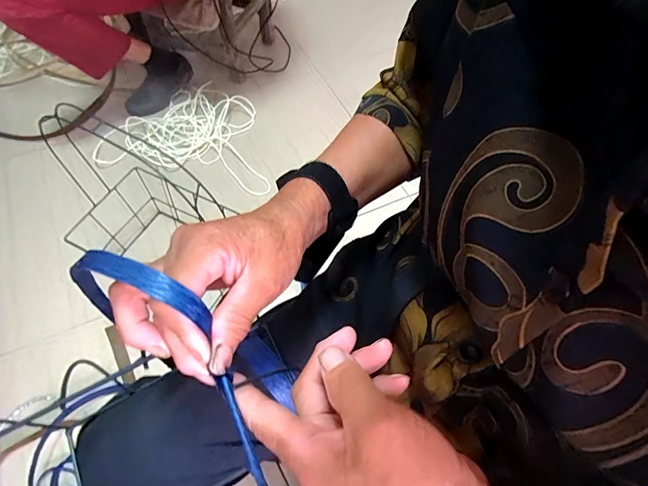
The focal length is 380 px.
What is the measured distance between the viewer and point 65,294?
1.052 m

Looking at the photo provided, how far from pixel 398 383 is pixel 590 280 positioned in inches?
5.14

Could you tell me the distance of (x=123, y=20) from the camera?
1341 mm

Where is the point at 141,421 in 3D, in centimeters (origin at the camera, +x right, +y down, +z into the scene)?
(-15.7, 15.3, 32.3)

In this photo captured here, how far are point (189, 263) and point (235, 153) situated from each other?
1.015 metres

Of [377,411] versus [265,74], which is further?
[265,74]

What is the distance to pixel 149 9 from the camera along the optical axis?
3.328 ft

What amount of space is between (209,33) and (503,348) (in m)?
1.274

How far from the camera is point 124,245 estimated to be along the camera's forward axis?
0.949m

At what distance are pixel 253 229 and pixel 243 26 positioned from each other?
122.6 centimetres

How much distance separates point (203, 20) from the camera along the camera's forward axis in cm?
111.6

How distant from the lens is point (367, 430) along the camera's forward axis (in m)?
0.168

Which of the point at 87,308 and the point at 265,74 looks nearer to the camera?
the point at 87,308

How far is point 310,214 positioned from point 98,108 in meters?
1.240

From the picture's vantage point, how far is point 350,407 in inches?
7.17

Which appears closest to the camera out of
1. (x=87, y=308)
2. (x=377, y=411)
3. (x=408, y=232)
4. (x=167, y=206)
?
(x=377, y=411)

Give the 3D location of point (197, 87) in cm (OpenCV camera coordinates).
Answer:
(-42.9, -52.8, 127.6)

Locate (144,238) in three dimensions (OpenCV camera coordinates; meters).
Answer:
(-0.470, -0.013, 0.984)

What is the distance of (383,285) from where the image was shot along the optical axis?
348 mm

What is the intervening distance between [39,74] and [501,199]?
1.669 meters

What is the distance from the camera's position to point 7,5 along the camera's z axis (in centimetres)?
82.2

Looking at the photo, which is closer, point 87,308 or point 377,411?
point 377,411

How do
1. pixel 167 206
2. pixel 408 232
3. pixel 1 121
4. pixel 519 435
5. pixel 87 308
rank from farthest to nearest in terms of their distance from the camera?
1. pixel 1 121
2. pixel 87 308
3. pixel 167 206
4. pixel 408 232
5. pixel 519 435
